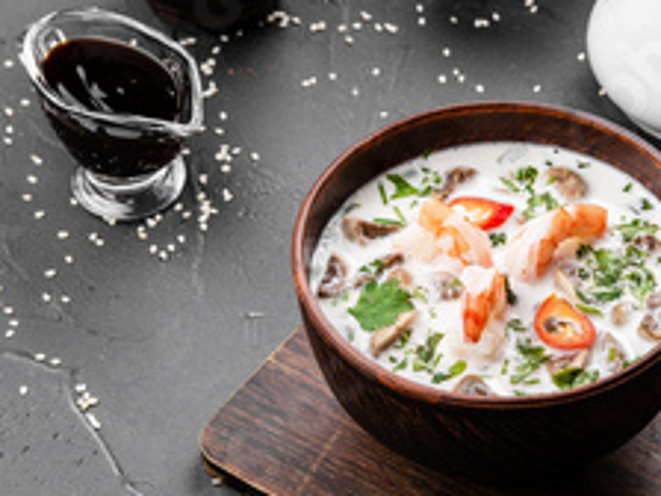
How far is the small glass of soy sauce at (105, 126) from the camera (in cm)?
226.0
